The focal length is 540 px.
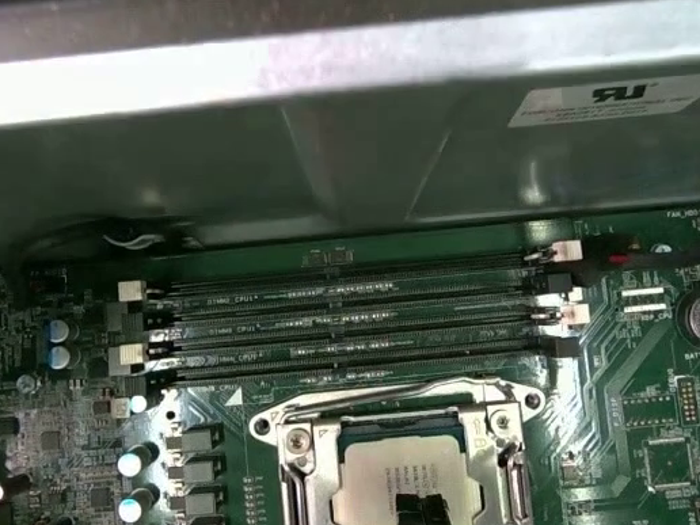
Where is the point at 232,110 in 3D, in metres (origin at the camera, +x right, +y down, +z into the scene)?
(-0.010, -0.013, 0.046)

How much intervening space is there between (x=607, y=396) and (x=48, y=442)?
0.646 ft

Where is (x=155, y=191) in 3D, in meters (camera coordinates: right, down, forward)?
(-0.046, -0.017, 0.127)

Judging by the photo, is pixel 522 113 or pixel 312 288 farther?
pixel 312 288

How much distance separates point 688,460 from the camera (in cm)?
18.3

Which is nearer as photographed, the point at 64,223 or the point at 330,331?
the point at 64,223

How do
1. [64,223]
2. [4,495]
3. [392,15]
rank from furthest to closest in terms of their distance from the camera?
[4,495]
[64,223]
[392,15]

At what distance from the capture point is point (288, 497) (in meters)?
0.179

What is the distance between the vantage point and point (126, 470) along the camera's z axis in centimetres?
17.9

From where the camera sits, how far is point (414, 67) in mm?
43

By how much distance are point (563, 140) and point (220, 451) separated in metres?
0.149

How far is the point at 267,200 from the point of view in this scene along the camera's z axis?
0.472 ft

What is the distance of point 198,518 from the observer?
18.0cm

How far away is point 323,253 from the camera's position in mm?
192

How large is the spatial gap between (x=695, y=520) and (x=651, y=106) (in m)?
0.162

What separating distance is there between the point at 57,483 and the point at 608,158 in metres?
0.202

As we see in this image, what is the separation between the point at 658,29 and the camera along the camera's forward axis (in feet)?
0.142

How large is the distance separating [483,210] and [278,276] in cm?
7.4

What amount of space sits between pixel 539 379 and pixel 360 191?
0.100m

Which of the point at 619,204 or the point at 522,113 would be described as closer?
the point at 522,113

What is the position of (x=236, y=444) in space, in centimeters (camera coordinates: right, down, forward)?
(-3.9, 6.3, 18.6)

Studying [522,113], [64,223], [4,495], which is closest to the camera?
[522,113]

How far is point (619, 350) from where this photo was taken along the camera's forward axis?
187 mm
